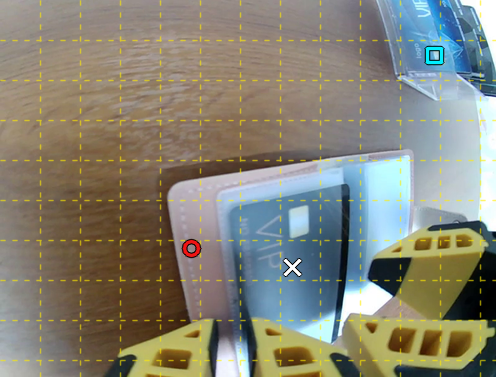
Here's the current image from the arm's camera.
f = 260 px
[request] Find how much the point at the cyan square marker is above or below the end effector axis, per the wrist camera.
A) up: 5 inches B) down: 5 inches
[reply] A)
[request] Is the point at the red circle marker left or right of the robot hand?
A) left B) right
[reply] A)
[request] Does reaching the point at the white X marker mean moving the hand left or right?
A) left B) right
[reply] B)
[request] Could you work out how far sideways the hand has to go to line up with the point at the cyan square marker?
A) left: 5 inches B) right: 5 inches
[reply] B)
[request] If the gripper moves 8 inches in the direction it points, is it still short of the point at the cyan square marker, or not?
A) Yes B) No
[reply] B)
